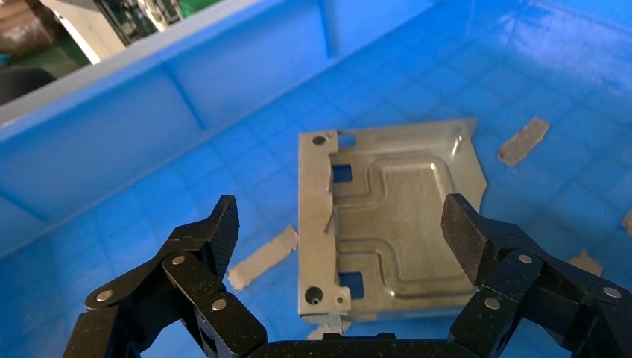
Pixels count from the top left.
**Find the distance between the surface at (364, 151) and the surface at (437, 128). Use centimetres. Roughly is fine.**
I'd say 6 centimetres.

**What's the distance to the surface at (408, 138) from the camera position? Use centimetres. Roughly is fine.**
Roughly 27 centimetres.

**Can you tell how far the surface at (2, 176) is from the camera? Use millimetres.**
250 millimetres or so.

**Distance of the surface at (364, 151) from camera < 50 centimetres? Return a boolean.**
True

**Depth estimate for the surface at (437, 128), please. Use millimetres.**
Roughly 270 millimetres from the viewpoint.

